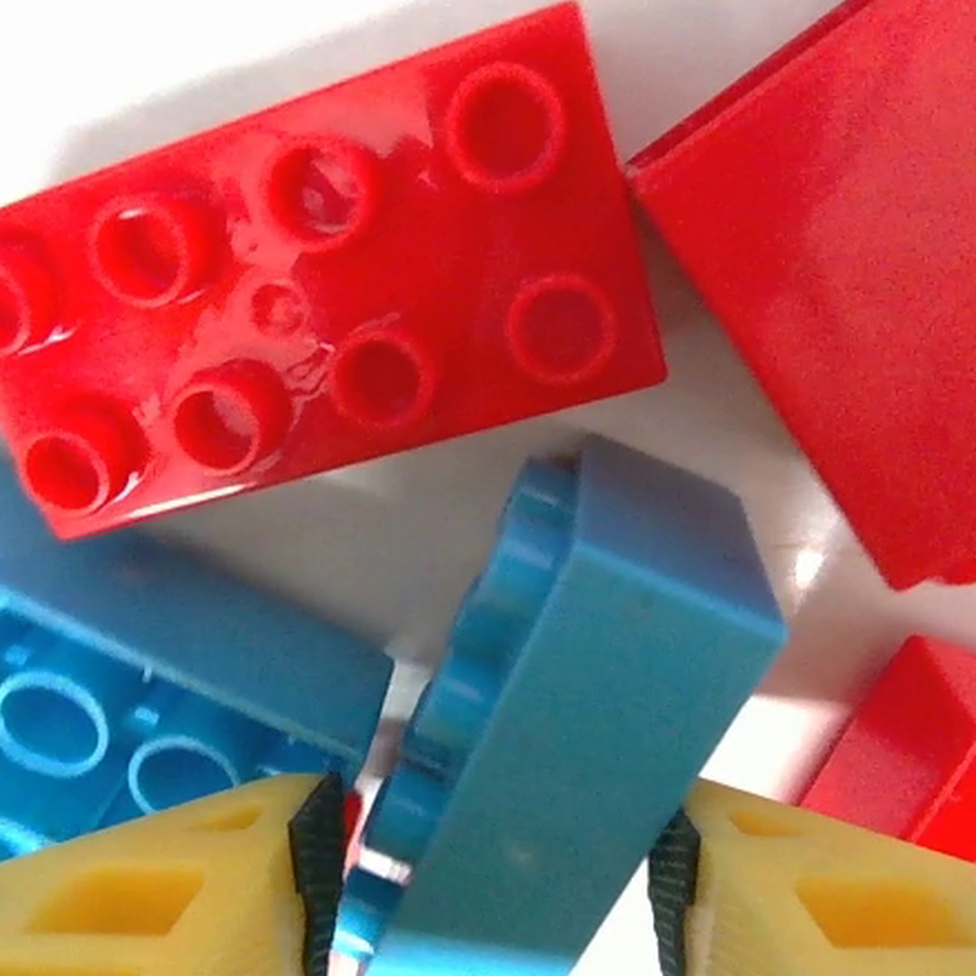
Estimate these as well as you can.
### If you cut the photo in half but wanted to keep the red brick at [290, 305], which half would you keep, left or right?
left

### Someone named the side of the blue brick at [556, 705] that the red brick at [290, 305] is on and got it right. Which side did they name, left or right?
left

